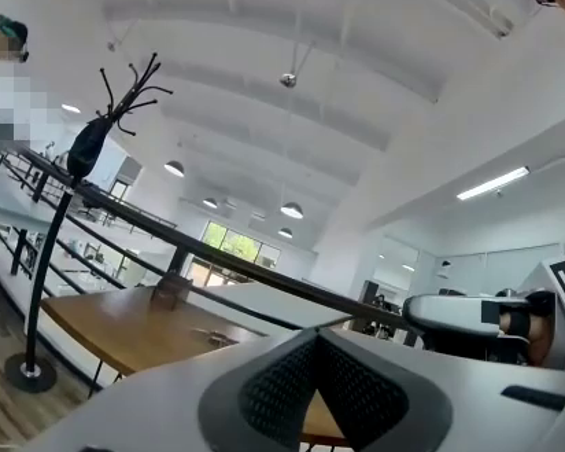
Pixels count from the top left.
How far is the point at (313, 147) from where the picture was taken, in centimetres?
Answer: 435
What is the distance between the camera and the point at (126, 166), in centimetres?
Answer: 586
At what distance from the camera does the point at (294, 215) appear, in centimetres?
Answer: 465
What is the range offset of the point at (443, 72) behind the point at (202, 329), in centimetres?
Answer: 94
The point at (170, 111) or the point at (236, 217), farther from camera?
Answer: point at (236, 217)
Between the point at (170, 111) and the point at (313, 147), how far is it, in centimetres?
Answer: 392
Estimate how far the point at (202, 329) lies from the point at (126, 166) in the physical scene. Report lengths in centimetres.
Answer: 727
